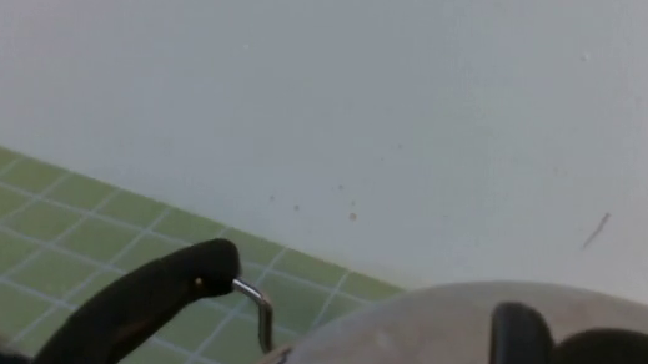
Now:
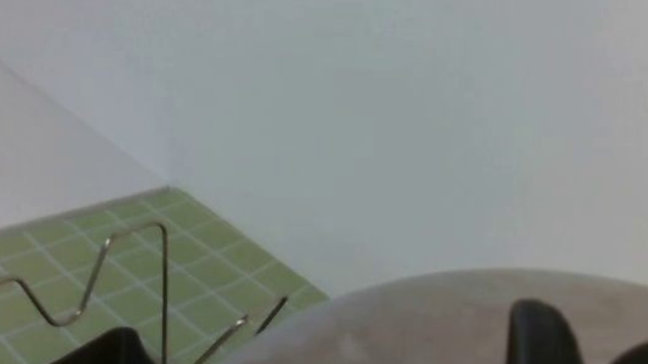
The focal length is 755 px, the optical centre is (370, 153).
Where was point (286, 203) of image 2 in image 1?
[18, 64]
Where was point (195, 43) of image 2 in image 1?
out of view
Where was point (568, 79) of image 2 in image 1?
out of view
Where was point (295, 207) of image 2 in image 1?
[29, 65]
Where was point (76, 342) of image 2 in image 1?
out of view
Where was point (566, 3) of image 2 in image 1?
out of view
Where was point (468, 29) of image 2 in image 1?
out of view
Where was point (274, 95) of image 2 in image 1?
out of view
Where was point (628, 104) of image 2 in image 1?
out of view
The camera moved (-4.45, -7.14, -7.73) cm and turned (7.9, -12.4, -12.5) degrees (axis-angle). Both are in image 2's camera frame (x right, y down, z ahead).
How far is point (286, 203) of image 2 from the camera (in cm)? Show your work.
Same point in image 1: (18, 64)
Lens distortion: small
Without the rotation = (18, 64) rotated by (-7.9, 12.4, 12.5) degrees = (217, 119)
Shift in y = 119 - 203 = -84 px
Pixels from centre = 119 - 153 = -34 px
Depth = (focal length * move down - pixels from centre * move ahead) / shift = (755 * (-7.14) - (-34) * (-7.73)) / (-84) = (-5390.7 - 262.82) / (-84) = -5653.52 / (-84) = 67.3 cm
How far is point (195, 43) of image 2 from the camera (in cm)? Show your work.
Same point in image 1: out of view, so can't triangulate
Estimated depth ~ 68.7 cm
